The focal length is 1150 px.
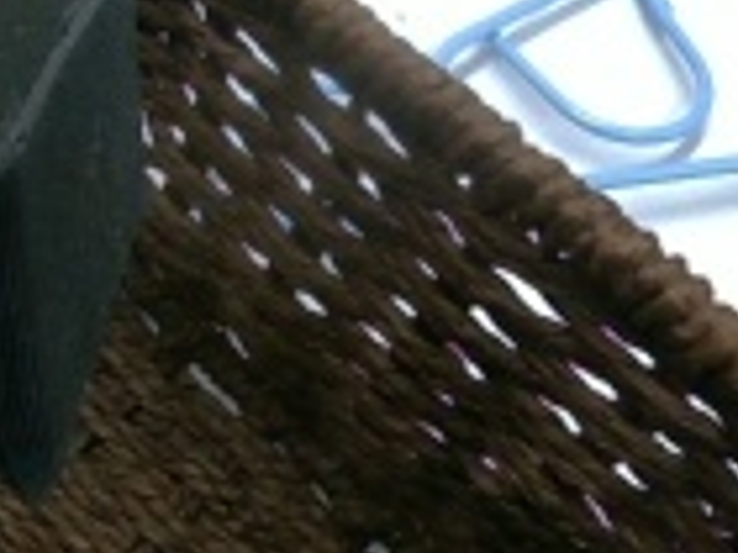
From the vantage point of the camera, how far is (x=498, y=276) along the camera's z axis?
0.16 meters

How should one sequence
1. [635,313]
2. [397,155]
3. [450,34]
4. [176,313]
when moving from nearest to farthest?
1. [635,313]
2. [397,155]
3. [176,313]
4. [450,34]

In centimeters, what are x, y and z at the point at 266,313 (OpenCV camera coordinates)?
(-1.8, 0.6, 20.8)

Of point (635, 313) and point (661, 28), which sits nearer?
point (635, 313)

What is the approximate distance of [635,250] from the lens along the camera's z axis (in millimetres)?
138

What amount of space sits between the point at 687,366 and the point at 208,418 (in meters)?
0.13

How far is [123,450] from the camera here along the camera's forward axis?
0.24 m

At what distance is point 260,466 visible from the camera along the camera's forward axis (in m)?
0.24

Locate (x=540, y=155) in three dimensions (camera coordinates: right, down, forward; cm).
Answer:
(2.2, -1.6, 14.5)

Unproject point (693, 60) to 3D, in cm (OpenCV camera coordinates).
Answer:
(9.1, -6.1, 31.5)

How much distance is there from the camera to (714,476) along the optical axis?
0.15 metres

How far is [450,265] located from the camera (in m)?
0.16

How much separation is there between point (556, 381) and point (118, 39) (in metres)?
0.08

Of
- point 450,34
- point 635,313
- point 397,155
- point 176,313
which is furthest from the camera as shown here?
point 450,34

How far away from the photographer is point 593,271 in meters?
0.14

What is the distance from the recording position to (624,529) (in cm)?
16.8

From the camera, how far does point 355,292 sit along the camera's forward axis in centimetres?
18.5

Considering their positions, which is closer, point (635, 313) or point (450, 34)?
point (635, 313)

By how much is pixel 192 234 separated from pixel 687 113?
15.6cm

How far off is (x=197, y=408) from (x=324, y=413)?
0.04 m

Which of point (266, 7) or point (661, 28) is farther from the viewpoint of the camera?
point (661, 28)

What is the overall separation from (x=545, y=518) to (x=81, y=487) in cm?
9.8

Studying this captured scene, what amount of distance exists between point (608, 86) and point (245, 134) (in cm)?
15.2
